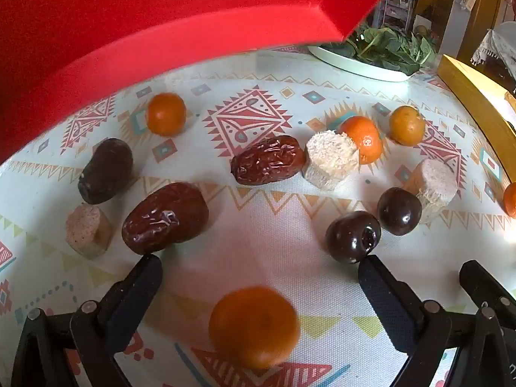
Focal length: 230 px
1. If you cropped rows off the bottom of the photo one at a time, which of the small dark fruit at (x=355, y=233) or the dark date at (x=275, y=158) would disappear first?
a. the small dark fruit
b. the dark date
a
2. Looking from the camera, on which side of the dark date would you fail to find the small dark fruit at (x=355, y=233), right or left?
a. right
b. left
b
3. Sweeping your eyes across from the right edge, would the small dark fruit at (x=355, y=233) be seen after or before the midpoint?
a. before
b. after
a
